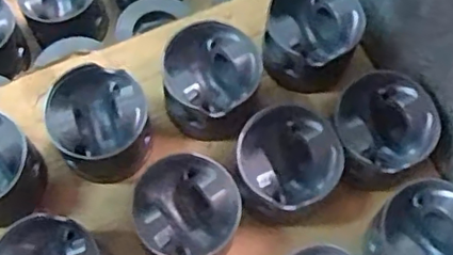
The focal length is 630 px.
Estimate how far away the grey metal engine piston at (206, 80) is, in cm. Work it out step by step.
Edge pixels: (212, 20), (212, 140)
Actual span ~ 11.2 cm
Span in pixels = 140 - 20 = 120 px
Depth = focal length * actual span / span in pixels = 630 * 11.2 / 120 = 58.8 cm
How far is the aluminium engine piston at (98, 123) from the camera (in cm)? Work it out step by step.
Edge pixels: (96, 64), (96, 183)
Actual span ~ 10.9 cm
Span in pixels = 183 - 64 = 119 px
Depth = focal length * actual span / span in pixels = 630 * 10.9 / 119 = 57.7 cm
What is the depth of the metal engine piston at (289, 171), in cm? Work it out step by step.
Edge pixels: (288, 104), (288, 223)
Actual span ~ 10.6 cm
Span in pixels = 223 - 104 = 119 px
Depth = focal length * actual span / span in pixels = 630 * 10.6 / 119 = 56.1 cm
